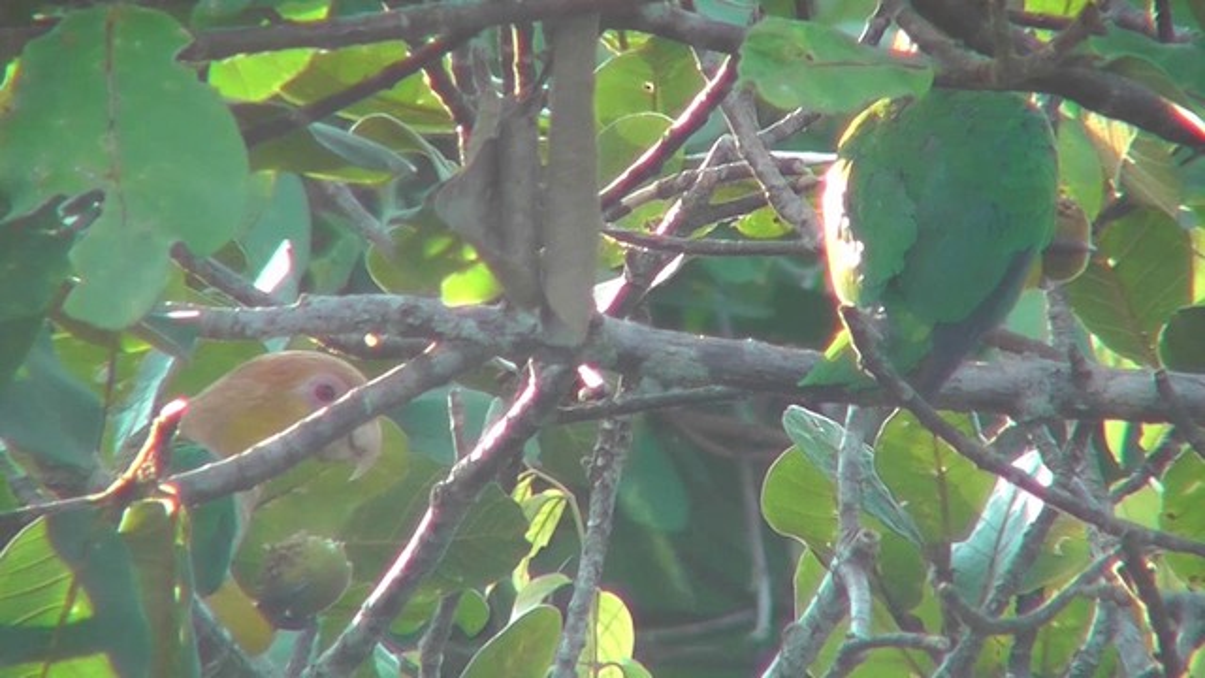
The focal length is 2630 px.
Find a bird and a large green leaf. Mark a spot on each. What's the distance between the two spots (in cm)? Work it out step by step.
Bird: pixel (936, 225), depth ≈ 92.3 cm
Large green leaf: pixel (1134, 283), depth ≈ 83.4 cm
Offset in the image plane ≈ 5.6 cm
Depth offset = 92.3 − 83.4 = 8.9 cm
Distance = √(offset in the image plane² + depth offset²) = √(5.6² + 8.9²) = 10.5 cm
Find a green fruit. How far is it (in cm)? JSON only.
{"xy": [302, 579], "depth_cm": 76.4}
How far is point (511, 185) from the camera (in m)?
0.621
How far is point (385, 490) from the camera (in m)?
0.822
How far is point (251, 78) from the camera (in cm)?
65.0
